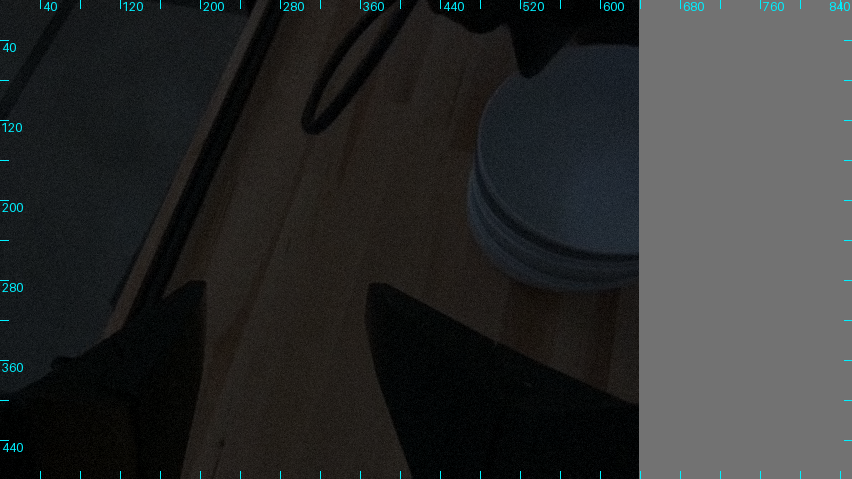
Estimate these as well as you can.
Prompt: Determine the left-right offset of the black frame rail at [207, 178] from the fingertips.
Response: 6.3 centimetres left, roughly.

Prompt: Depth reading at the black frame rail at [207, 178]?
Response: It's 52.9 centimetres away.

